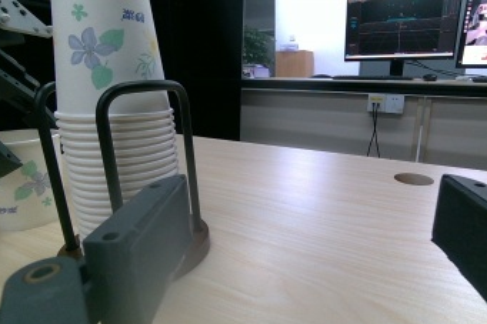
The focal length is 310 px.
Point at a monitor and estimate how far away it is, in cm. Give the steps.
Position in the image: (400, 30)
Edge pixels: (346, 37), (456, 37)
Span in the image = 456 - 346 = 110 px
Physical span ≈ 56.1 cm
Distance = focal length · physical span / span in the image = 310 · 56.1 / 110 = 158.1 cm
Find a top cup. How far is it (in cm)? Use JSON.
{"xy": [107, 56], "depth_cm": 17.8}
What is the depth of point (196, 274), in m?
0.215
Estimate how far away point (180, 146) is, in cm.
57.7
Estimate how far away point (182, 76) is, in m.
1.350
